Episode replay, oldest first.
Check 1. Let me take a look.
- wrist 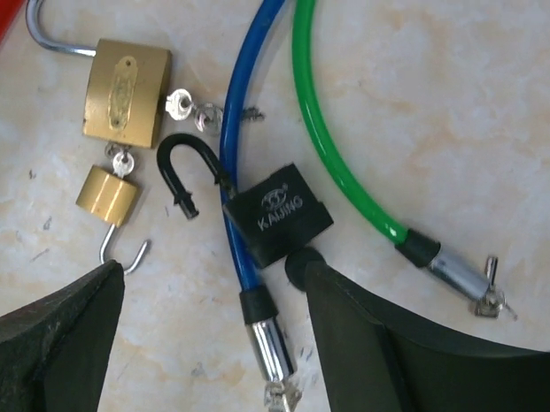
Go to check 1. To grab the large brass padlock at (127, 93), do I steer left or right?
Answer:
left
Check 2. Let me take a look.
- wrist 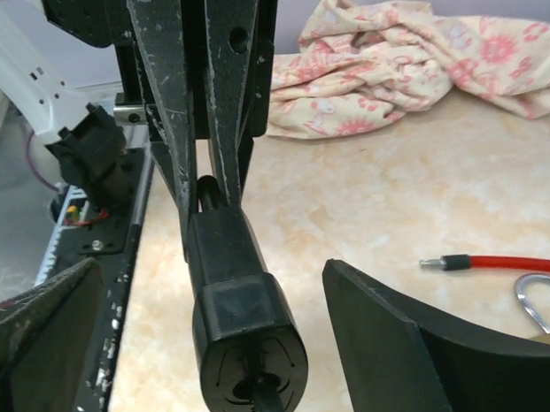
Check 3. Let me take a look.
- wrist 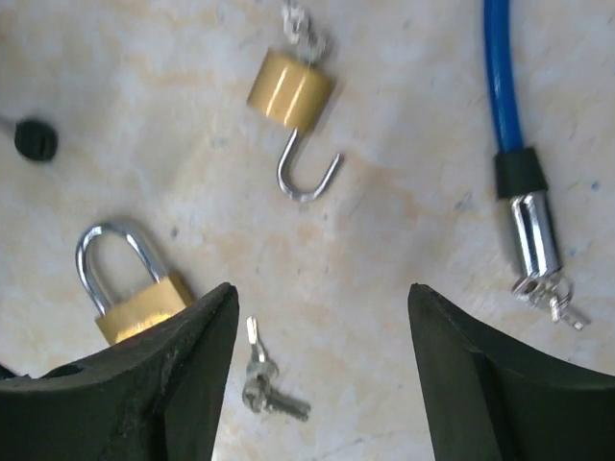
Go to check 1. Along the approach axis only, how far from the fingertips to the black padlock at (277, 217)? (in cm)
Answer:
7.1 centimetres
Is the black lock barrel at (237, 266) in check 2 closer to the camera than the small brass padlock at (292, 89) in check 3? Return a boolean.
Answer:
true
